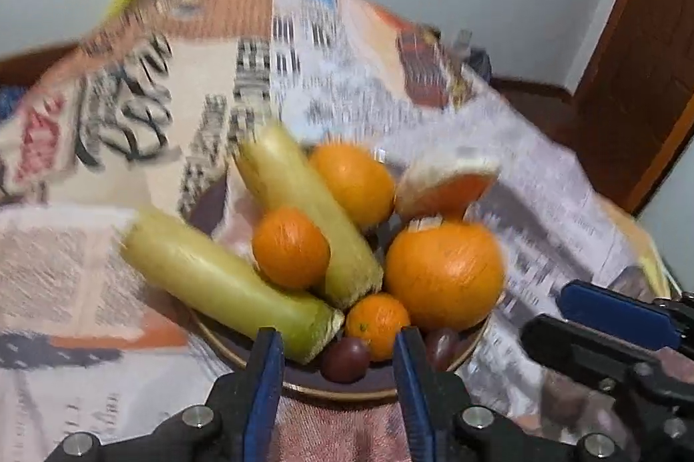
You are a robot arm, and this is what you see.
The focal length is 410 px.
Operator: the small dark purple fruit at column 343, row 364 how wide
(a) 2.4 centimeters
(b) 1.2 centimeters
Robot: a
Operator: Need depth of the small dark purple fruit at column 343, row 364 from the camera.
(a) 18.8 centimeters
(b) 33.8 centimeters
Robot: a
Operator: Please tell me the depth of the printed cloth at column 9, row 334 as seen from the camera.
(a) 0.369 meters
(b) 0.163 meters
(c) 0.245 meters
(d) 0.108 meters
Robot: b
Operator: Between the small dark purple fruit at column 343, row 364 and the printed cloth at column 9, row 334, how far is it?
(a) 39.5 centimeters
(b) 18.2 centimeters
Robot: b
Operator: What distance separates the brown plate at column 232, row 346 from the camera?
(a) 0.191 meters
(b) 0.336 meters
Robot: a
